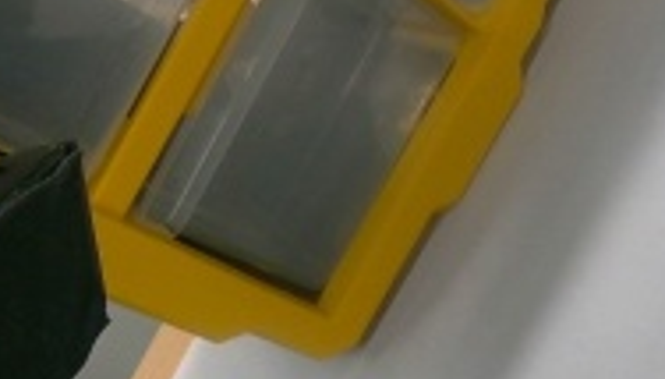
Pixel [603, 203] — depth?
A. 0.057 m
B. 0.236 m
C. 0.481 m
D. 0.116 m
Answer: B
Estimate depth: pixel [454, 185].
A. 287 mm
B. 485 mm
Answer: A
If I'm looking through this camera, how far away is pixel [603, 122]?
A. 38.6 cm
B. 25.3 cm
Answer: B
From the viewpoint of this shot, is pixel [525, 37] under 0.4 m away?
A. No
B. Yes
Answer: B
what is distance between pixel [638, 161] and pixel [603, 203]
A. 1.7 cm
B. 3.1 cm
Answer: A
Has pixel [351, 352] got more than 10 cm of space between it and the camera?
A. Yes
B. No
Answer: A
